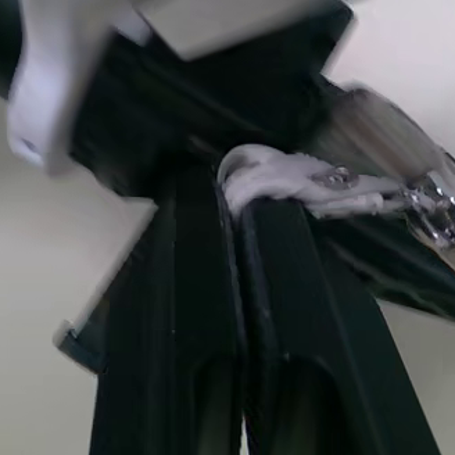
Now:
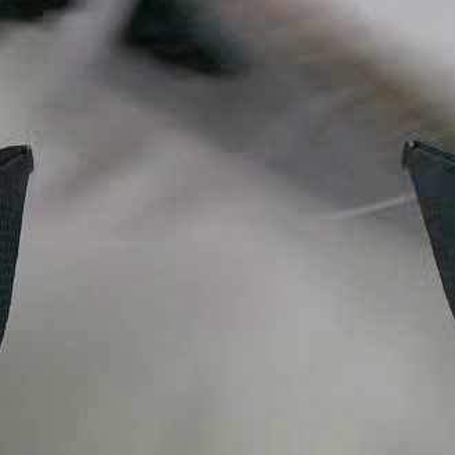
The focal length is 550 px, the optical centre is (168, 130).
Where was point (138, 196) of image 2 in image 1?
hidden
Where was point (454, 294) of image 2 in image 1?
on the gripper
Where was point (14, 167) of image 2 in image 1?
on the gripper
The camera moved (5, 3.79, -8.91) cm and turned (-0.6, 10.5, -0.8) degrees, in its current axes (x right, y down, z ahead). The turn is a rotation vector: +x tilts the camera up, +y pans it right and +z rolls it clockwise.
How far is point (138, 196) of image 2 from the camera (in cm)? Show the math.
Same point in image 1: hidden, so can't triangulate
Depth by eye ≈ 26.1 cm
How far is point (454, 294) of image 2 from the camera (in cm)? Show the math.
Same point in image 1: it moves with the camera, so can't triangulate
Depth by eye ≈ 8.6 cm
